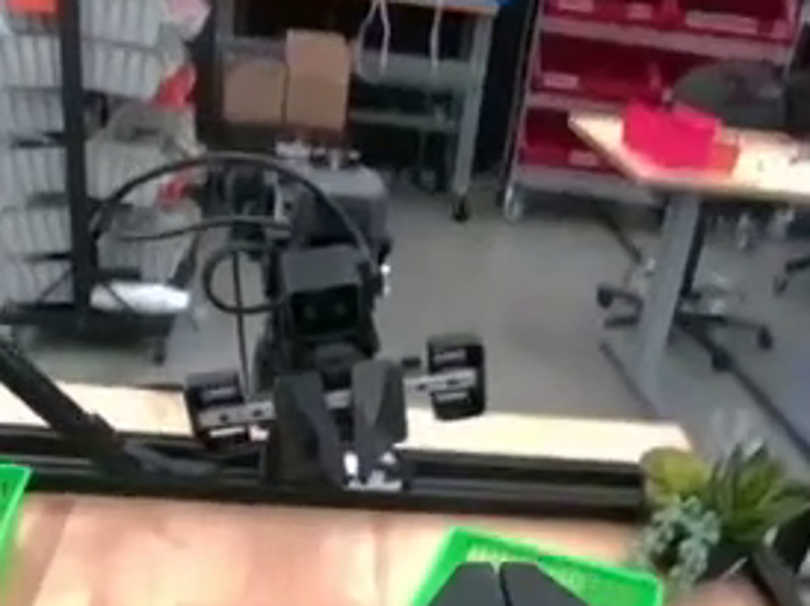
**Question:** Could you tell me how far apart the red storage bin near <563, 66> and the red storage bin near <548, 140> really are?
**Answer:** Around 30.6 cm

